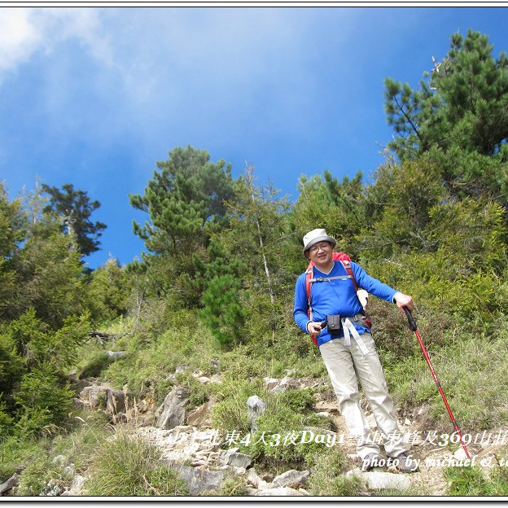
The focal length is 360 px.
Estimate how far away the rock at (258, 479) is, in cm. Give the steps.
Endpoints: (248, 469), (268, 488)
Physical span ≈ 28.8 cm
Apparent span = √((268 - 248)² + (488 - 469)²) = 28 px
Depth = focal length · physical span / apparent span = 360 · 28.8 / 28 = 370.3 cm
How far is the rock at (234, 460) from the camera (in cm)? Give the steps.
Endpoints: (220, 455), (252, 462)
Physical span ≈ 37.1 cm
Apparent span = √((252 - 220)² + (462 - 455)²) = 33 px
Depth = focal length · physical span / apparent span = 360 · 37.1 / 33 = 404.7 cm
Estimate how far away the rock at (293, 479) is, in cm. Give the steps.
Endpoints: (273, 478), (308, 478)
Physical span ≈ 35.0 cm
Apparent span = 308 - 273 = 35 px
Depth = focal length · physical span / apparent span = 360 · 35.0 / 35 = 360.0 cm
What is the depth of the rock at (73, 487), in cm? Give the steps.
Endpoints: (60, 495), (84, 477)
Physical span ≈ 35.3 cm
Apparent span = √((84 - 60)² + (495 - 477)²) = 30 px
Depth = focal length · physical span / apparent span = 360 · 35.3 / 30 = 423.6 cm
